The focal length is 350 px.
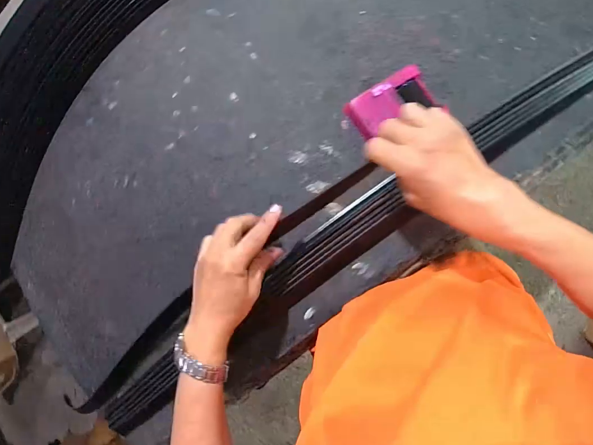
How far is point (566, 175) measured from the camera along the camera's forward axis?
1140mm

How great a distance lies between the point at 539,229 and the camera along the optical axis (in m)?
0.250

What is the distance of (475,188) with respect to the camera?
0.275 metres

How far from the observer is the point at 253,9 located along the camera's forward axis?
0.474m

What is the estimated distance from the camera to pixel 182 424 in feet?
1.079

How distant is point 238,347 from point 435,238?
1.080ft

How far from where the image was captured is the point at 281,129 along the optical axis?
1.552ft

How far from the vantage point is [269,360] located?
48.2cm

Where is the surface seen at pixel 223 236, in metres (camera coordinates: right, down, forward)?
(-0.083, 0.014, 0.385)

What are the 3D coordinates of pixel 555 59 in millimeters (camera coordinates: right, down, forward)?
(388, -280, 393)

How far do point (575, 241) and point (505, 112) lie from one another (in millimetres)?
256

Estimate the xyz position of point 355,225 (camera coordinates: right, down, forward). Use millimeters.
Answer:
(76, 4, 442)

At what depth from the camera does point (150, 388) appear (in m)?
0.498

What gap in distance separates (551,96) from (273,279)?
1.619ft

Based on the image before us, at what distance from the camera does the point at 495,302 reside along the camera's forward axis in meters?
0.310

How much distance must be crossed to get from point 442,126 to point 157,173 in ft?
1.322
